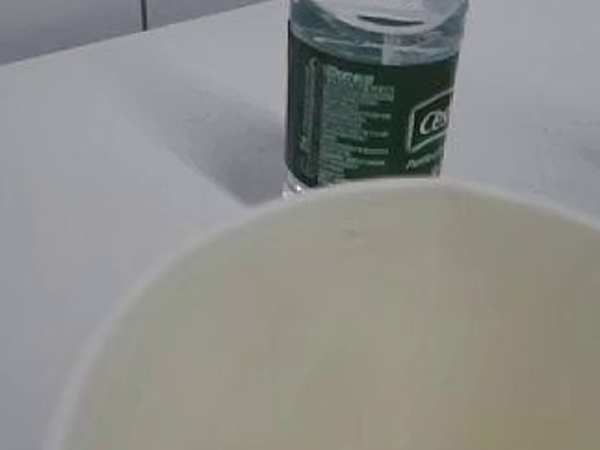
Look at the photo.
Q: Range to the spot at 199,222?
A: 13.1 inches.
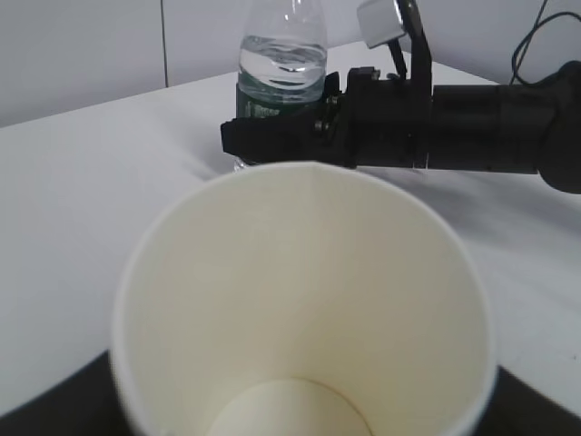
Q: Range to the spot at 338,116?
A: 10.7 inches.
